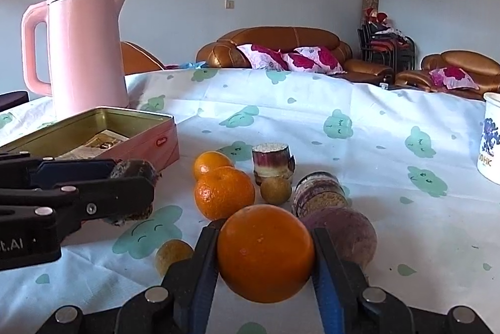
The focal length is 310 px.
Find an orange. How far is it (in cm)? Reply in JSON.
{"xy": [265, 249], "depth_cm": 9.5}
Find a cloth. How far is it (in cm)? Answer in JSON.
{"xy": [348, 131], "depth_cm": 42.3}
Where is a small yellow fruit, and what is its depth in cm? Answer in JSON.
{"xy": [276, 190], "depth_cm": 25.3}
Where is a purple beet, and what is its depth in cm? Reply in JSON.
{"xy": [354, 237], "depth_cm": 15.8}
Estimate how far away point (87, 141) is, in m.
0.375
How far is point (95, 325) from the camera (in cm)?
6.3
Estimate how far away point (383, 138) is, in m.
0.405
